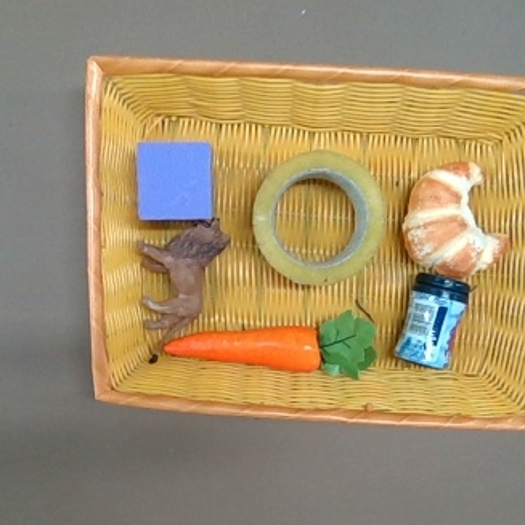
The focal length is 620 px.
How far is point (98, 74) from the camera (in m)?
0.485
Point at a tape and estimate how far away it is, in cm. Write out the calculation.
Position in the image: (320, 164)
Edges: (252, 218), (384, 218)
Apparent size = 384 - 252 = 132 px
True size ≈ 11.0 cm
Distance = focal length × true size / apparent size = 620 × 11.0 / 132 = 51.7 cm
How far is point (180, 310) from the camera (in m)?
0.553
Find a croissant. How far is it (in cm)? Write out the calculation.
Position in the image: (445, 240)
Edges: (429, 173), (469, 274)
Apparent size = √((469 - 429)² + (274 - 173)²) = 109 px
True size ≈ 9.3 cm
Distance = focal length × true size / apparent size = 620 × 9.3 / 109 = 52.9 cm
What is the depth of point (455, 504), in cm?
59.6
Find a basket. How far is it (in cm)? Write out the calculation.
Position in the image: (402, 121)
Edges: (316, 419), (333, 66)
Apparent size = √((333 - 316)² + (419 - 66)²) = 353 px
True size ≈ 28.5 cm
Distance = focal length × true size / apparent size = 620 × 28.5 / 353 = 50.1 cm
